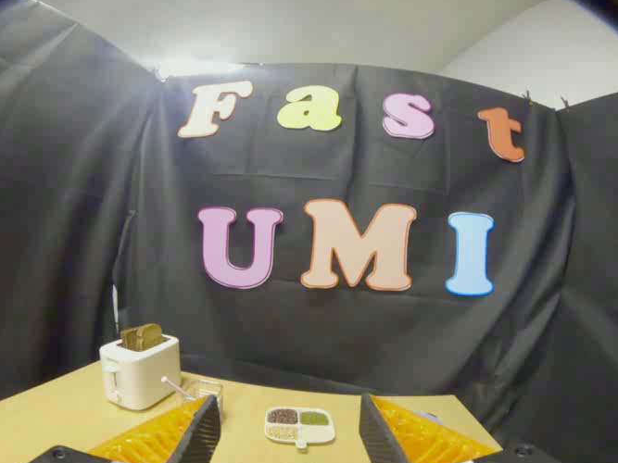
Q1. How much more distant than the small white divided dish at pixel [299, 425] is the point at [179, 188]?
A1. Around 57.1 cm

Q2. At what distance from the camera does the point at [242, 76] appear?
A2. Around 119.0 cm

Q3. I need to know which is nearer the camera, the white toaster at pixel [139, 369] or the point at [481, 384].
A3. The white toaster at pixel [139, 369]

Q4. Guess how far the point at [500, 344] is from the lens.
A4. Around 73.9 cm

Q5. how far away is the point at [334, 386] from the camera in this shot
A5. Around 85.6 cm

Q6. Range to the point at [249, 164]?
A6. Around 107.3 cm

Q7. camera to the point at [512, 429] distance pls
A7. Around 64.2 cm

